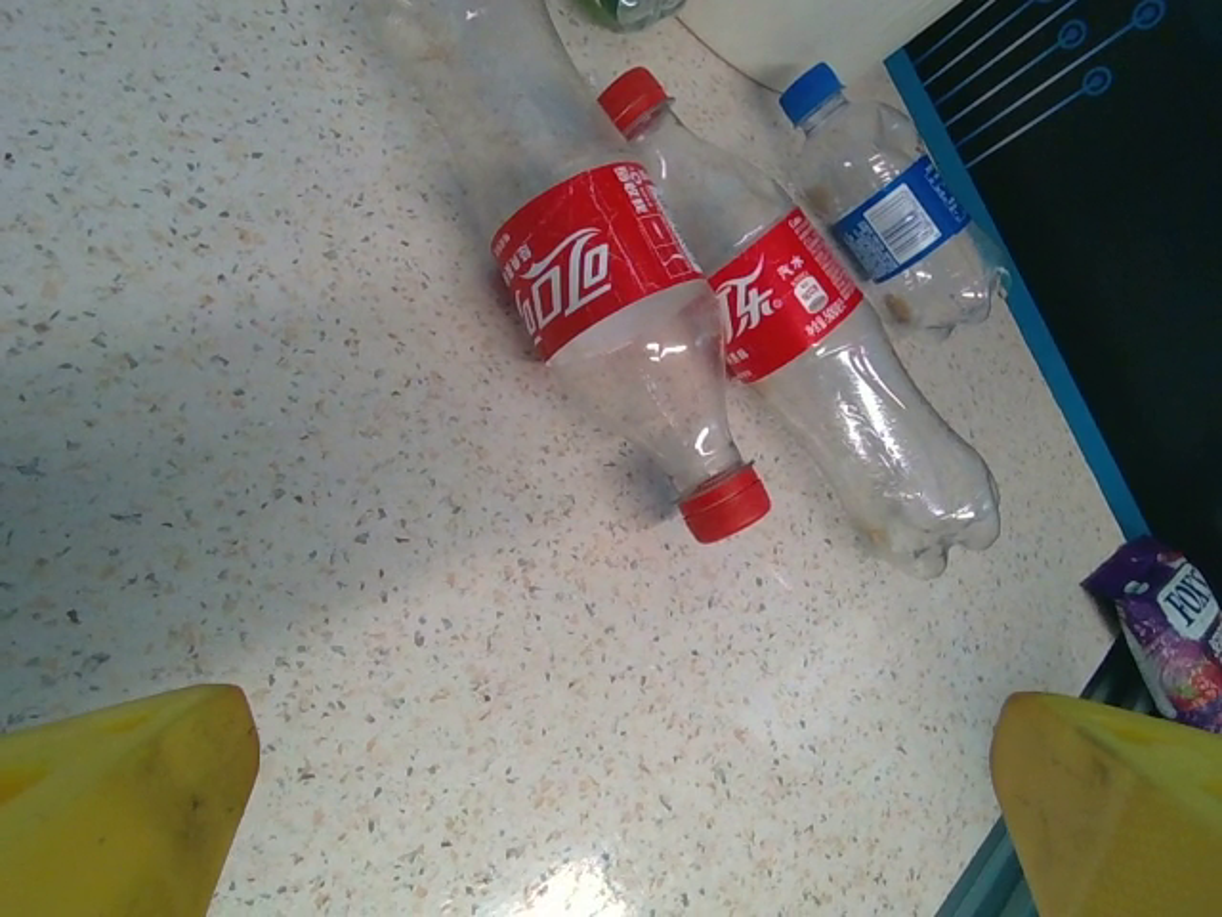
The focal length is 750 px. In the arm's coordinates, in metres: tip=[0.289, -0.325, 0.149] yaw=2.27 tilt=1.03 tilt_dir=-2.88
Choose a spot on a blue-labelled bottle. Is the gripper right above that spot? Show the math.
Blue-labelled bottle: at (867, 176)
Spot straight below the gripper: (328, 758)
Error right in the picture ≈ 0.213 m
Error up in the picture ≈ 0.282 m
Picture right, in the arm's axes = (cos(yaw), sin(yaw)) = (cos(2.27), sin(2.27)) = (-0.644, 0.765)
Picture up, in the arm's axes = (-sin(yaw), cos(yaw)) = (-0.765, -0.644)
Move = error right × picture right + error up × picture up = 0.213 × (-0.644, 0.765) + 0.282 × (-0.765, -0.644) = (-0.353, -0.019) m
Target = tip + move = (0.289, -0.325) + (-0.353, -0.019) = (-0.064, -0.344) m
Distance to move = √((-0.353)² + (-0.019)²) = 0.354 m
Lined up (within 0.02 m)? 0.354 ≥ 0.02, so no
